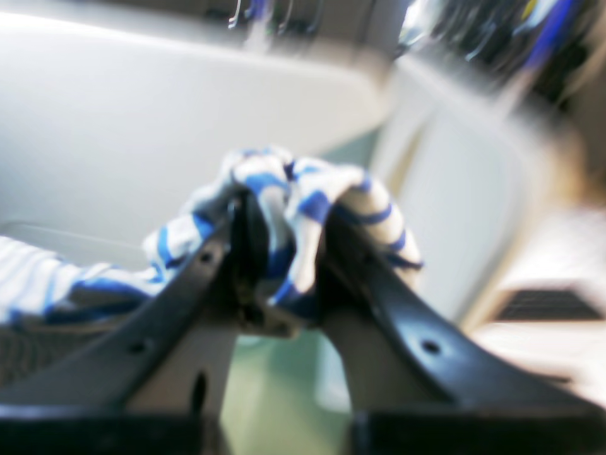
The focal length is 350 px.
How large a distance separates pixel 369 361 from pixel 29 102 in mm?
640

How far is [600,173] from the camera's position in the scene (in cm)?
154.6

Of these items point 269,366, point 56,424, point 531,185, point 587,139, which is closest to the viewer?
point 56,424

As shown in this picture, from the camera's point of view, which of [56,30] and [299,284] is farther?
[56,30]

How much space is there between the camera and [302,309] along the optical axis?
0.322ft

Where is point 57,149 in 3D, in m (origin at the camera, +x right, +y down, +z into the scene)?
(-0.396, -0.126, 0.539)

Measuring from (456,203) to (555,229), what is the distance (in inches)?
40.34

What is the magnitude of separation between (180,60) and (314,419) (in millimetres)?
540

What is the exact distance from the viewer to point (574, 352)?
2.352ft

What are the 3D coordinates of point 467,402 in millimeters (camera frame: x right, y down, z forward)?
(23, 25, 49)

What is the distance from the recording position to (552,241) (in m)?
1.066

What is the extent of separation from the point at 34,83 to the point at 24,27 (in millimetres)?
74

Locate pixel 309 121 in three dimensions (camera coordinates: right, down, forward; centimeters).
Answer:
(0.8, -14.4, 47.4)

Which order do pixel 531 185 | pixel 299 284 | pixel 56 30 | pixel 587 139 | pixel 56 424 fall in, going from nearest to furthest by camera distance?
1. pixel 56 424
2. pixel 299 284
3. pixel 531 185
4. pixel 56 30
5. pixel 587 139

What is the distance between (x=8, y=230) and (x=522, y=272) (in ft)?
3.852

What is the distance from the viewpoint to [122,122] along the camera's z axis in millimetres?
506

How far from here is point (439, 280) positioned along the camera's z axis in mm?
355

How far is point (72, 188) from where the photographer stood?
578 millimetres

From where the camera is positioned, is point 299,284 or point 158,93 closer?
point 299,284

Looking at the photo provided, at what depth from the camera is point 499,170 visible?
11.19 inches

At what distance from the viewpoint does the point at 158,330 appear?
0.063 metres

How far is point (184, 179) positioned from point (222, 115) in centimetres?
12.9
